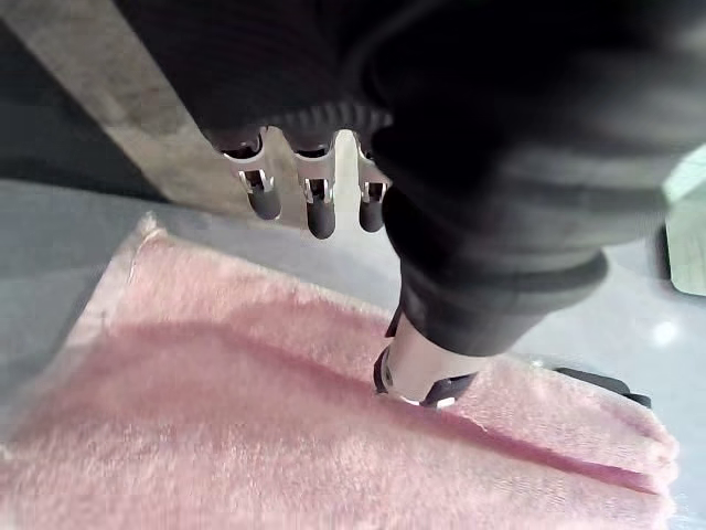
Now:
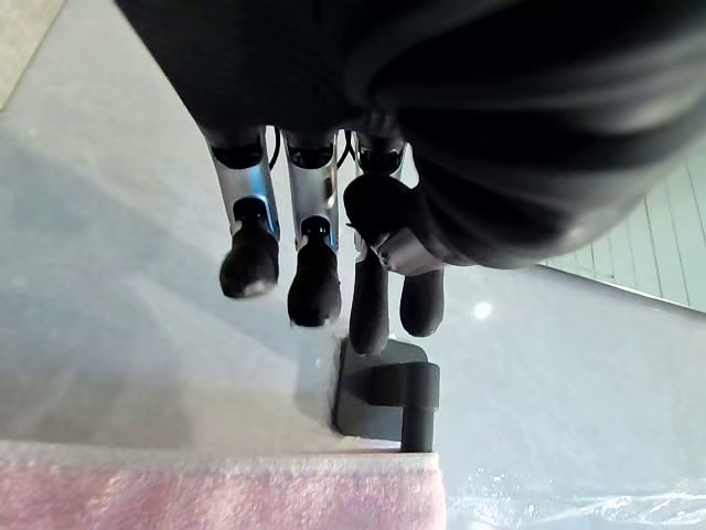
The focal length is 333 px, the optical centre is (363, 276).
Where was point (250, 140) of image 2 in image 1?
on the gripper
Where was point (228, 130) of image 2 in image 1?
on the gripper
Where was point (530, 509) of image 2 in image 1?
out of view
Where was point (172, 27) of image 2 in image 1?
on the gripper
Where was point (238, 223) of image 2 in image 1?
on the gripper
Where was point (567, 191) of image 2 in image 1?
on the gripper
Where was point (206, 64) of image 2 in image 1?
on the gripper
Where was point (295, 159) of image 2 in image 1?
on the gripper
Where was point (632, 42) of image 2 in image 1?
on the gripper
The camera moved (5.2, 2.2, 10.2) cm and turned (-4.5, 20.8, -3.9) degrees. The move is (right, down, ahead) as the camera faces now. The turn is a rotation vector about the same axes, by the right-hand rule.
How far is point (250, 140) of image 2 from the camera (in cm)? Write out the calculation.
Same point in image 1: it moves with the camera, so can't triangulate
Estimated depth ≈ 9.3 cm
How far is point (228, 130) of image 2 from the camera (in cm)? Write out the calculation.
Same point in image 1: it moves with the camera, so can't triangulate
Estimated depth ≈ 8.6 cm
